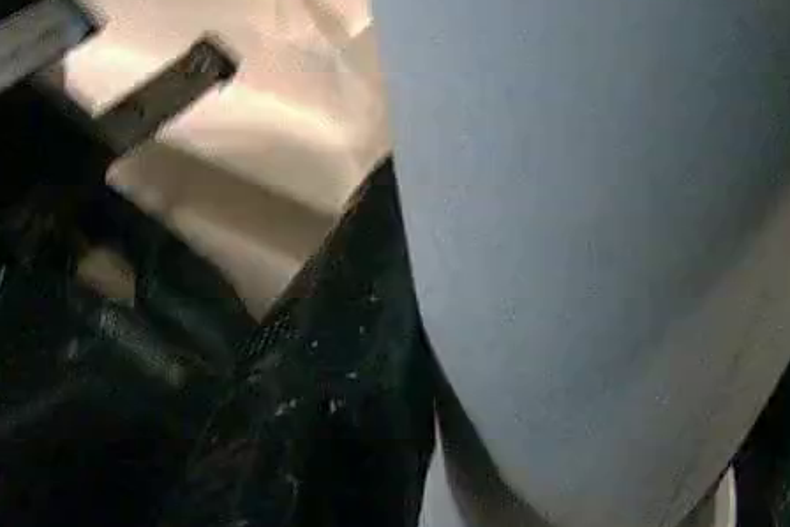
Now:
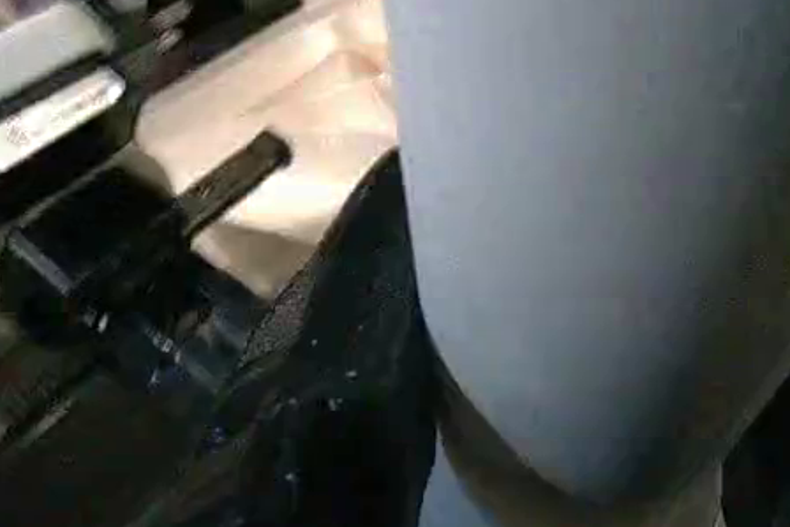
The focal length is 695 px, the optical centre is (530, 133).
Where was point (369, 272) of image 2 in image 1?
on the gripper
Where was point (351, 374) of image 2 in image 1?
on the gripper
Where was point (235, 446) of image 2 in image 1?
on the gripper
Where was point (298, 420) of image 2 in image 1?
on the gripper
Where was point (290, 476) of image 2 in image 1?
on the gripper
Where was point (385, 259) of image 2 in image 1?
on the gripper
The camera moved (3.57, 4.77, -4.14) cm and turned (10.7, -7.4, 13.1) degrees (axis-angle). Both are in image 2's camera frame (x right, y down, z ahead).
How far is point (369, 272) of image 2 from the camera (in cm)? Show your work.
In image 1: it moves with the camera, so can't triangulate
Depth ~ 7.3 cm
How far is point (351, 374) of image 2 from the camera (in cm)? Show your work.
In image 1: it moves with the camera, so can't triangulate
Depth ~ 6.3 cm
